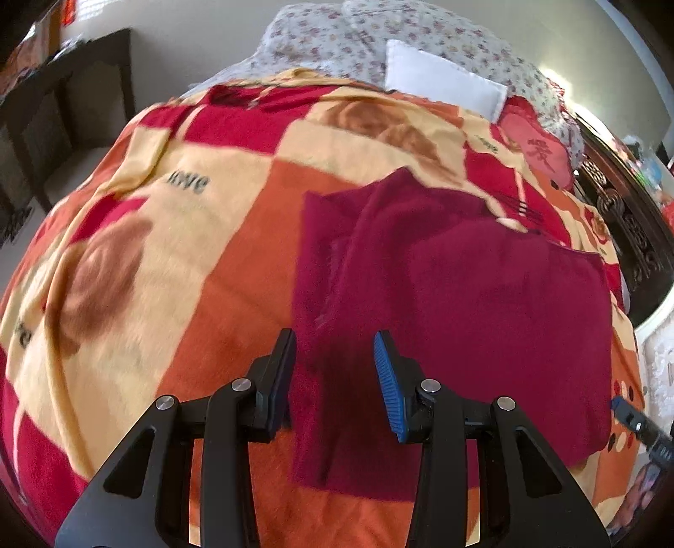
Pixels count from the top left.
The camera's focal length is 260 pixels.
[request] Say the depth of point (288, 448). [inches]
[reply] 5.3
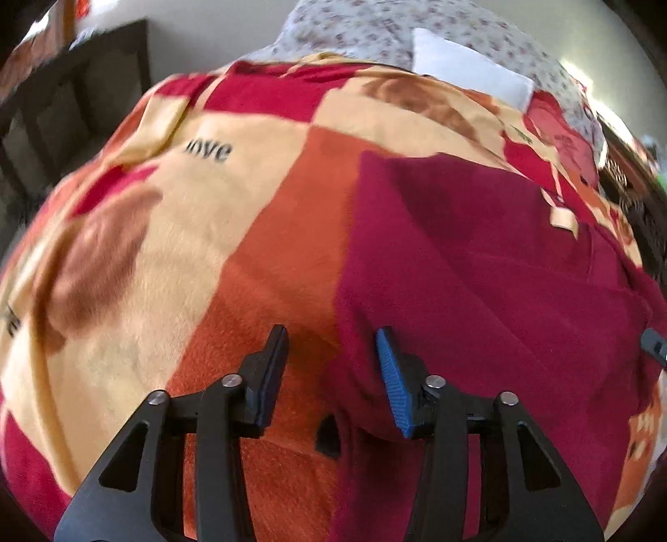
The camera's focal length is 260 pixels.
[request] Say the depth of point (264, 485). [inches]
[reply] 3.4
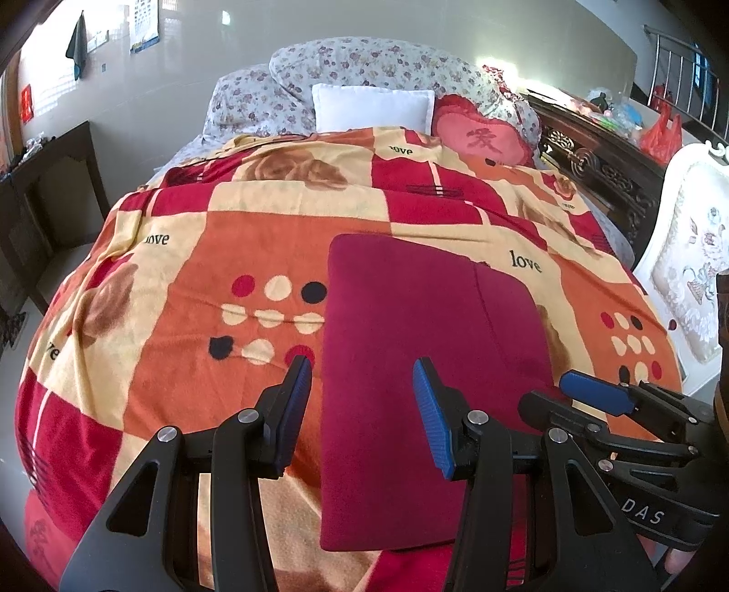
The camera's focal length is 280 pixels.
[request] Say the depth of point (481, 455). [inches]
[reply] 2.4
